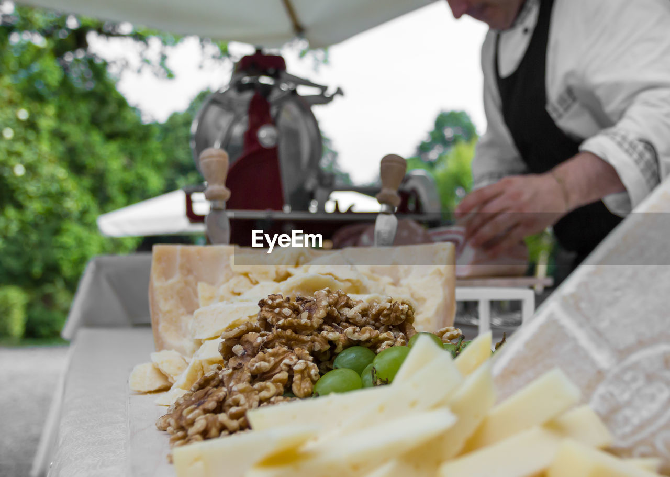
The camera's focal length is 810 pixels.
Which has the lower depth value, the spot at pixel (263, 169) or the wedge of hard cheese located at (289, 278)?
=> The wedge of hard cheese located at (289, 278).
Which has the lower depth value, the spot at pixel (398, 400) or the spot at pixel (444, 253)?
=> The spot at pixel (398, 400).
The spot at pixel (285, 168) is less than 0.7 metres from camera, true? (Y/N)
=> N.
